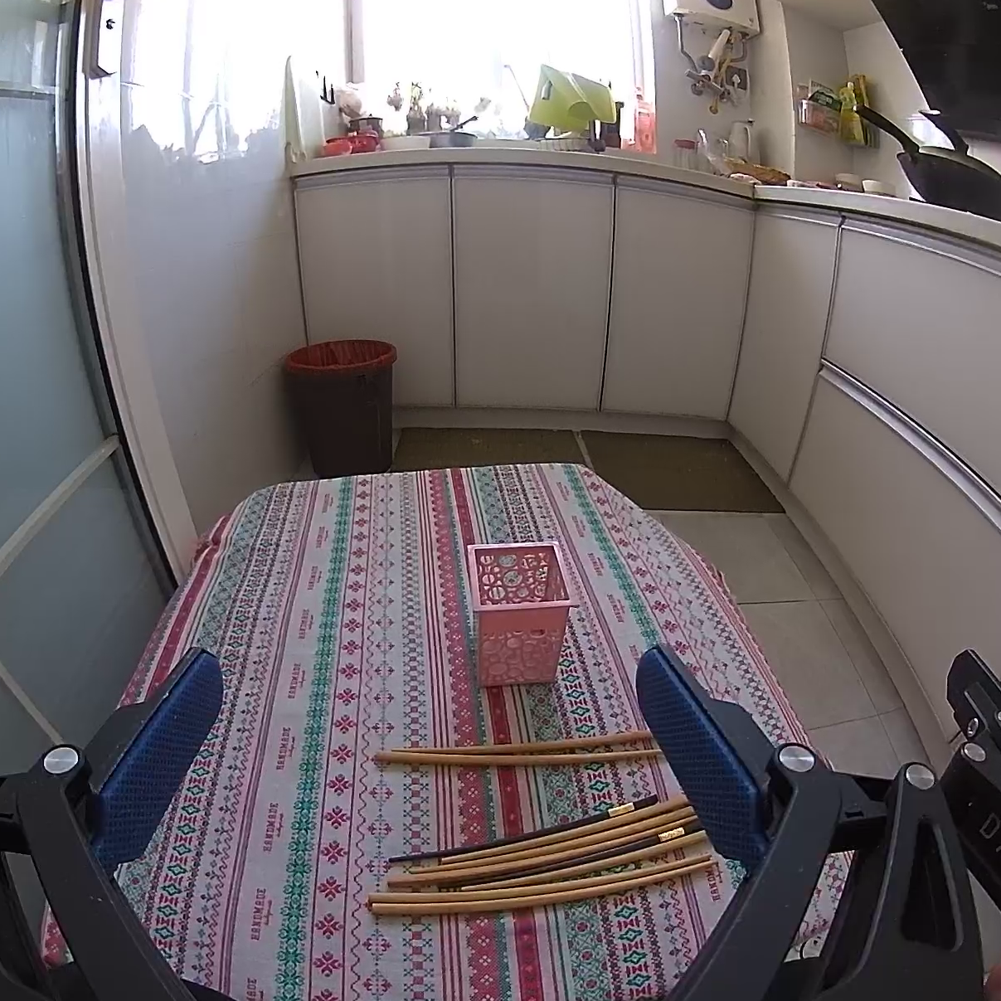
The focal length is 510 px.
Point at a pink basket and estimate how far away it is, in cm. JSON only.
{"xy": [517, 607], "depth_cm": 36.1}
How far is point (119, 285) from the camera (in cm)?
40.0
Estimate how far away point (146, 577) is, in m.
0.516
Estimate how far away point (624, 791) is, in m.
0.322
